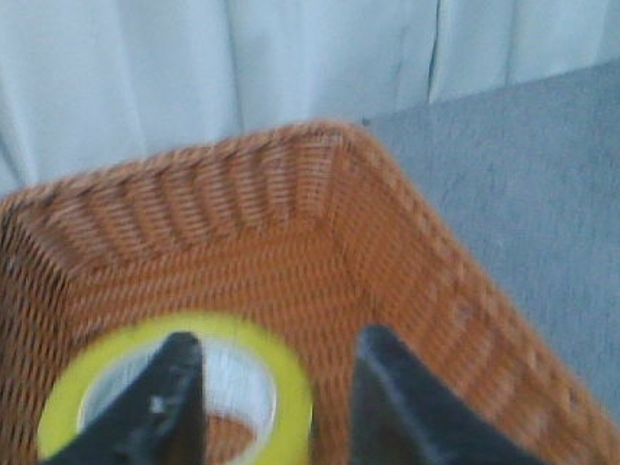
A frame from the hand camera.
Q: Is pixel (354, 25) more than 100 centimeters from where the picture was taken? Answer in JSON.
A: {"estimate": false}
